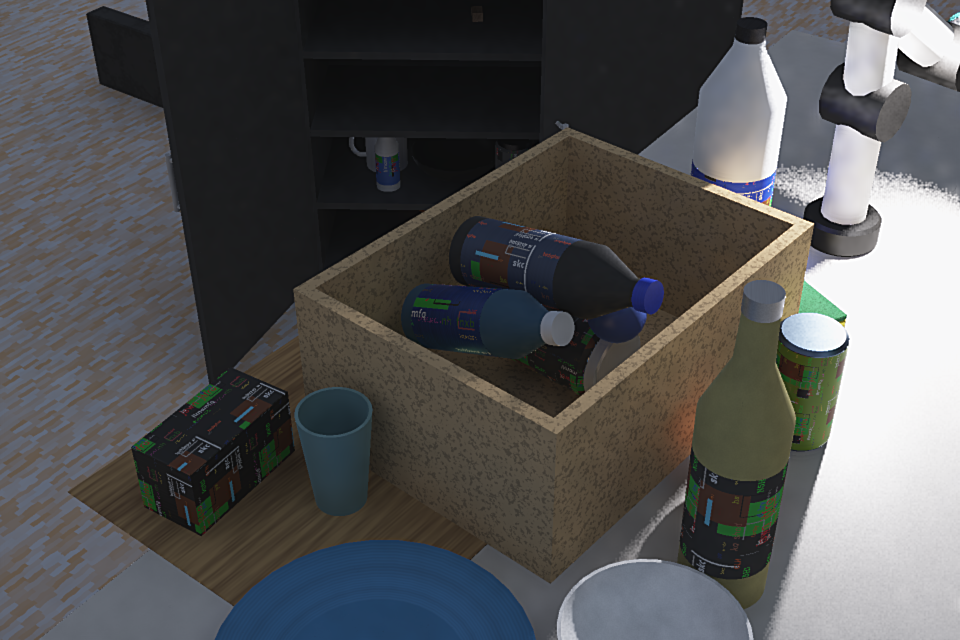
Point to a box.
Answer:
(214,450)

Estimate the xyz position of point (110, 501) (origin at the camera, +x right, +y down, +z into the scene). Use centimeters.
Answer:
(-33.9, 16.6, 119.1)

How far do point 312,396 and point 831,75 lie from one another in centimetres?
69.1

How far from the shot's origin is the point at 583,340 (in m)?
1.252

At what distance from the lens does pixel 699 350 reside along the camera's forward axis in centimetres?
115.8

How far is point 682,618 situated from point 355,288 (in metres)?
0.420

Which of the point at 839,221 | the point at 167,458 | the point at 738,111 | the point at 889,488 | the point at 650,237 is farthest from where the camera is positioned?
the point at 839,221

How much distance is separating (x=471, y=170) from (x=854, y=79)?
4.589ft

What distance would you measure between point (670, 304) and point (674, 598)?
16.39 inches

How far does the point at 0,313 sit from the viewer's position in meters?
2.738

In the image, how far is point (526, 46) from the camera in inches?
100.12

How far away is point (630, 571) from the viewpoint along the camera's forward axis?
1.080 metres

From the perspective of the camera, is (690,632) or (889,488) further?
(889,488)

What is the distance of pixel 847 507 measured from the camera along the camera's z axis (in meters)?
1.183

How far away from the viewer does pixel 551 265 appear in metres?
1.161

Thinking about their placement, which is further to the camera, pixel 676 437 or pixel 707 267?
pixel 707 267

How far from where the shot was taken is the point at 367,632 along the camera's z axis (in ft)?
3.487

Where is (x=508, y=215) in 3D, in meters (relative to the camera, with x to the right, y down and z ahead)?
(0.030, -0.110, 1.363)
